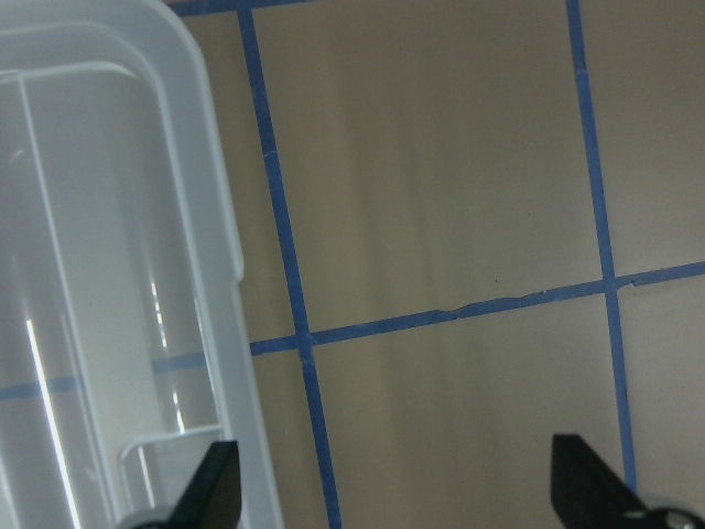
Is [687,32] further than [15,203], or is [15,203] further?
[687,32]

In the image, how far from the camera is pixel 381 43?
14.31 inches

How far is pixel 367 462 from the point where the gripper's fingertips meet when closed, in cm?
24.7

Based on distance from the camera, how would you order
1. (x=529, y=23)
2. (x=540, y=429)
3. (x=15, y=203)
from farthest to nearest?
(x=540, y=429) > (x=529, y=23) > (x=15, y=203)

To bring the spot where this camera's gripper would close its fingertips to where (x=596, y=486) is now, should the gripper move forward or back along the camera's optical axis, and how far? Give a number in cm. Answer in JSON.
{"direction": "back", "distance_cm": 4.2}

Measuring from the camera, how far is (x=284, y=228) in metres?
0.368

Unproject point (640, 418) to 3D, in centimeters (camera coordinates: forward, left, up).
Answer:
(41.0, -22.9, -12.3)

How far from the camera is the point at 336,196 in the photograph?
0.370m

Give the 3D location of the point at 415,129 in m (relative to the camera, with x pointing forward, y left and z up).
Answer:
(0.371, -0.044, 0.098)

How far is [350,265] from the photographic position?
1.231ft

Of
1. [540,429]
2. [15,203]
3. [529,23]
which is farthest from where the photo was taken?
[540,429]

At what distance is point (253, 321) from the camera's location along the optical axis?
37.1 cm

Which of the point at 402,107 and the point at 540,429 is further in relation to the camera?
the point at 540,429

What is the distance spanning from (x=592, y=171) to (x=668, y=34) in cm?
11.8

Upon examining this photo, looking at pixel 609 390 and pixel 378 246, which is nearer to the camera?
pixel 378 246

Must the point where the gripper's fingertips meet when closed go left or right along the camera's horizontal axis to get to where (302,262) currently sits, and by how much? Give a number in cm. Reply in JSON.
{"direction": "left", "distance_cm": 5.0}

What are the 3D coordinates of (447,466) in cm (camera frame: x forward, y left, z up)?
(39.7, -7.2, -15.7)

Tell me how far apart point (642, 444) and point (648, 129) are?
0.820ft

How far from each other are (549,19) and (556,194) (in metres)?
0.128

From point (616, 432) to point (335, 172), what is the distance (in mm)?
303

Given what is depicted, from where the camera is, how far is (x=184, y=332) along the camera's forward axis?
36.7cm

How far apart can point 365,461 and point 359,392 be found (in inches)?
2.11

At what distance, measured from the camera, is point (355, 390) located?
384mm

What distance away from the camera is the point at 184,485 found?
37.6cm

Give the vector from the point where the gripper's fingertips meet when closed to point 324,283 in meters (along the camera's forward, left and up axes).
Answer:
(0.214, 0.034, 0.044)

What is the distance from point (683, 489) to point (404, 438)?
0.792 ft

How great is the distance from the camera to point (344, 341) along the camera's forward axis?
0.379 meters
